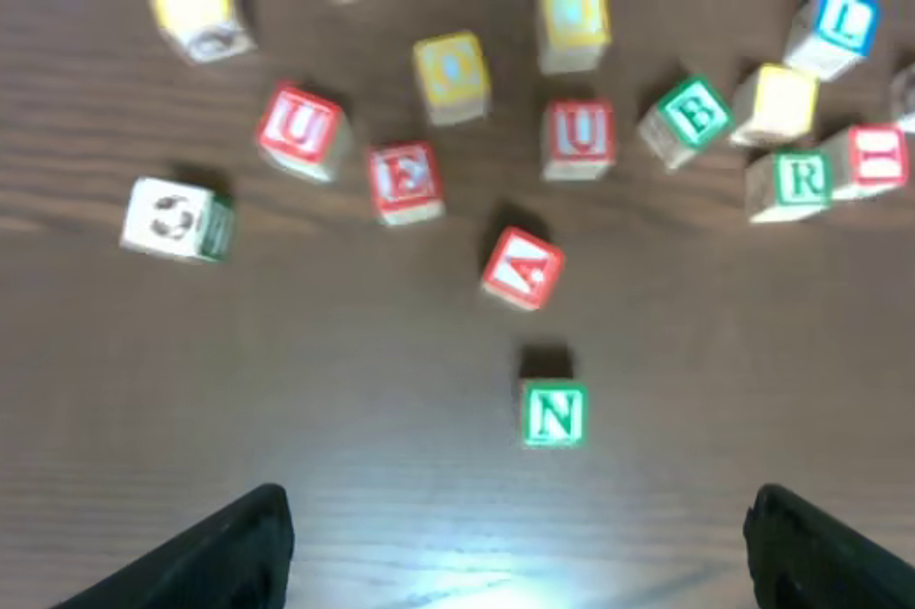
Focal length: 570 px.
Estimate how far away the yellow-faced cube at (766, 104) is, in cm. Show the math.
Actual span ~ 4.0 cm
Opposite edges: (732, 102), (813, 108)
Span in pixels = sqrt((813 - 732)**2 + (108 - 102)**2) = 81 px
Depth = focal length * actual span / span in pixels = 570 * 4.0 / 81 = 28.1 cm
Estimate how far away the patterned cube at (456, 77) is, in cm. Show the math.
Actual span ~ 3.2 cm
Opposite edges: (420, 87), (485, 71)
Span in pixels = sqrt((485 - 420)**2 + (87 - 71)**2) = 67 px
Depth = focal length * actual span / span in pixels = 570 * 3.2 / 67 = 27.2 cm
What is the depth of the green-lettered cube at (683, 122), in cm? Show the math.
Actual span ~ 4.0 cm
Opposite edges: (652, 148), (717, 95)
Span in pixels = sqrt((717 - 652)**2 + (148 - 95)**2) = 84 px
Depth = focal length * actual span / span in pixels = 570 * 4.0 / 84 = 27.1 cm
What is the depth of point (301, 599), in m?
0.281
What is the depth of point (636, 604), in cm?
29.9
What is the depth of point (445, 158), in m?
0.300
